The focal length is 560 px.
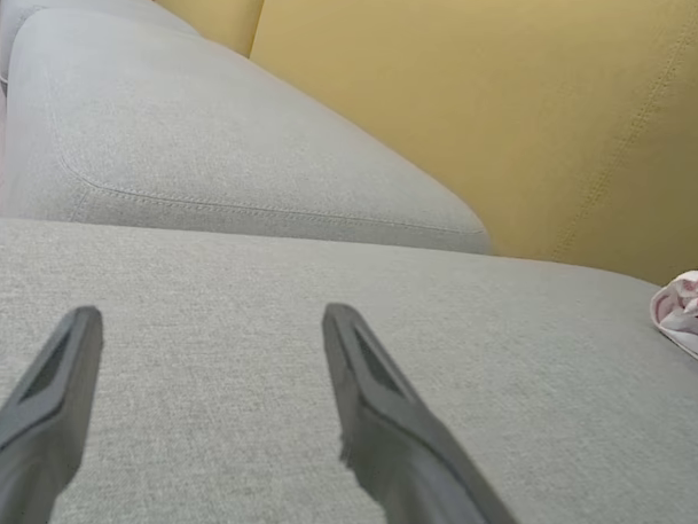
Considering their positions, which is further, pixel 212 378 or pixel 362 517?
pixel 212 378

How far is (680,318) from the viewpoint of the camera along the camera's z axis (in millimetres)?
462

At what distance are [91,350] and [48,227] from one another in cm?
26.3

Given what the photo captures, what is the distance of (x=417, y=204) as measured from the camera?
702mm

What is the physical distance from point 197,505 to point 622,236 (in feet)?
2.391

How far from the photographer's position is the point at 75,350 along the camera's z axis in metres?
0.082

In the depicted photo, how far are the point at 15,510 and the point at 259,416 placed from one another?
0.153m

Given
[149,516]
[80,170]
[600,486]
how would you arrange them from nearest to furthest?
1. [149,516]
2. [600,486]
3. [80,170]

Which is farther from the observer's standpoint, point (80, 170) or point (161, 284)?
point (80, 170)

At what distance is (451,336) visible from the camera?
0.328 meters

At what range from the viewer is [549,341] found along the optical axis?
0.371 meters

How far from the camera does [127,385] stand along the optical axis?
19.5cm

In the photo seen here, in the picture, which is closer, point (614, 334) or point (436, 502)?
point (436, 502)

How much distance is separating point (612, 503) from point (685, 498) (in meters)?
0.048

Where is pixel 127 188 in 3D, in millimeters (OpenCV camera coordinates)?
(-201, -69, 490)

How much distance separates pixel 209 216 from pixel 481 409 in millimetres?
338

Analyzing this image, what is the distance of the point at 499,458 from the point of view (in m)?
0.243

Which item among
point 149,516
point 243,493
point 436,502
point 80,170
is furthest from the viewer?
point 80,170

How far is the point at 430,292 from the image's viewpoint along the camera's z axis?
0.384 metres

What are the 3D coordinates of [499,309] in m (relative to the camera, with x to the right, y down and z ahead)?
(0.094, 0.031, 0.396)

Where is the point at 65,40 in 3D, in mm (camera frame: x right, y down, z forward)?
(-483, -389, 898)

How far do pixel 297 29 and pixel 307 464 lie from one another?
131.4 centimetres

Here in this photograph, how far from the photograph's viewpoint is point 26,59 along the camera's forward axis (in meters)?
0.902
